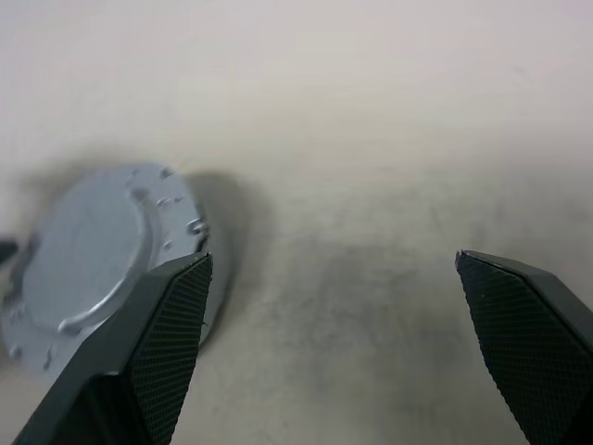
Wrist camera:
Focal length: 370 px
which is deeper the spot at pixel <450, 207> or the spot at pixel <305, 208>
Answer: The spot at pixel <305, 208>
